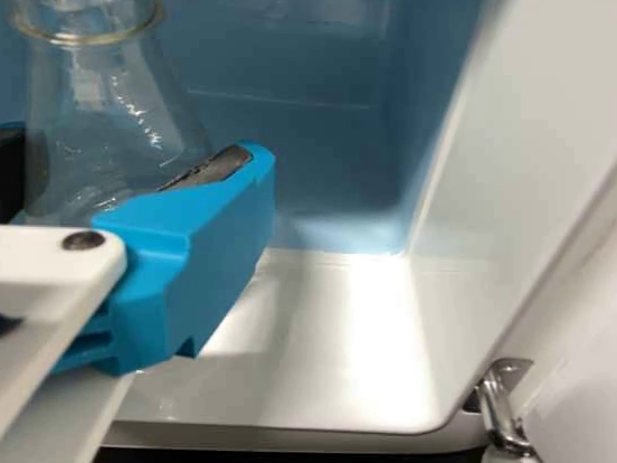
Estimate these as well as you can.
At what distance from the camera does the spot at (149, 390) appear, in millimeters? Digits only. 174
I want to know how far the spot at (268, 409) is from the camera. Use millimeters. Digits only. 172
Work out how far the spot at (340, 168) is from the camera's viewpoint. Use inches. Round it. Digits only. 10
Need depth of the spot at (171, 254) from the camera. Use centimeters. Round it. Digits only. 8
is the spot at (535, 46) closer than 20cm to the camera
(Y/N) Y
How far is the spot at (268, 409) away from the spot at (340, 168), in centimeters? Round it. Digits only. 14
